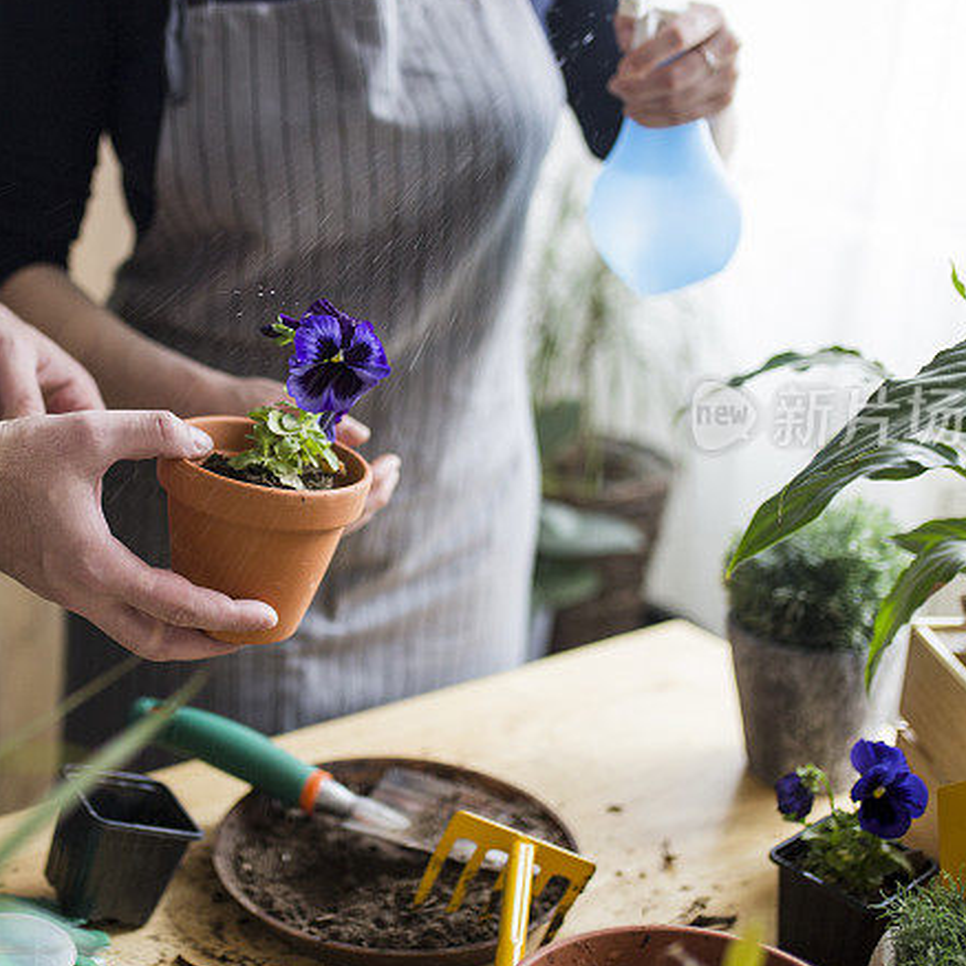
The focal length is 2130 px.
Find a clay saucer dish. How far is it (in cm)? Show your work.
Pixel: (358, 956)
Opposite edges: (212, 863), (574, 845)
Apparent size = sqrt((574 - 212)^2 + (863 - 845)^2) = 362 px
Real size: about 19.3 cm
Distance from the camera = focal length * real size / apparent size = 2130 * 19.3 / 362 = 113.6 cm
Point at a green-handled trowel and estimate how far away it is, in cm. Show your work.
Pixel: (314, 781)
Opposite edges: (133, 715), (499, 861)
Apparent size = sqrt((499 - 133)^2 + (861 - 715)^2) = 394 px
Real size: about 21.7 cm
Distance from the camera = focal length * real size / apparent size = 2130 * 21.7 / 394 = 117.3 cm
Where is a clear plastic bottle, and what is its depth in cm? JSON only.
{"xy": [662, 184], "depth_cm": 121.2}
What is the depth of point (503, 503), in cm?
151.2
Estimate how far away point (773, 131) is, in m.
1.681
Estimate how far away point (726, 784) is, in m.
1.242
